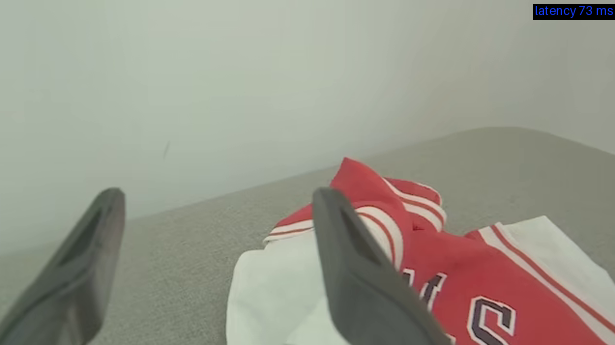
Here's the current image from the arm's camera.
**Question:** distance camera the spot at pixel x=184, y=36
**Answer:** 53.0 cm

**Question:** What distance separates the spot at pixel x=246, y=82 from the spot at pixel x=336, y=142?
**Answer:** 18.4 cm

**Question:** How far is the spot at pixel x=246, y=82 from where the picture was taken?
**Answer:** 59.9 cm

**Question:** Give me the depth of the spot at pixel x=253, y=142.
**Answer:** 63.5 cm

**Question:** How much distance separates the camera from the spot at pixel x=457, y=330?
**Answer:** 26.1 cm

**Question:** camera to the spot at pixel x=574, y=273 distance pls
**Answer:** 33.2 cm

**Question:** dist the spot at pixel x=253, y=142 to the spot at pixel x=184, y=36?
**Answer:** 17.2 cm

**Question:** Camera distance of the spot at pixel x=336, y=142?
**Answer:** 72.1 cm

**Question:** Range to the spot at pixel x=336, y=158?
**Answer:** 73.3 cm

